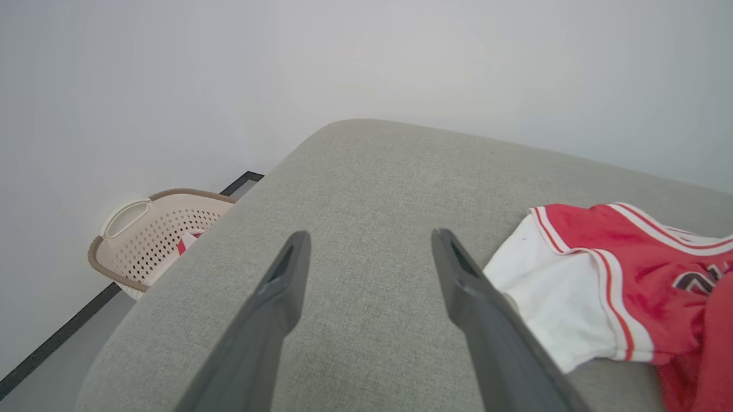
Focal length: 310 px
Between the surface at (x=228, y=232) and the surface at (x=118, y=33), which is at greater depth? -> It's the surface at (x=118, y=33).
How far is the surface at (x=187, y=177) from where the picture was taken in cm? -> The camera is 75.9 cm from the surface at (x=187, y=177).
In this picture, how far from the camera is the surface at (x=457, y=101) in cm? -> It's about 59.2 cm away.
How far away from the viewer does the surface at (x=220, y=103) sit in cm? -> It's 77.0 cm away.
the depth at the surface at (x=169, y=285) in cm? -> Maybe 26.0 cm.
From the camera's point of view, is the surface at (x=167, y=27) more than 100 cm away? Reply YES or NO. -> NO
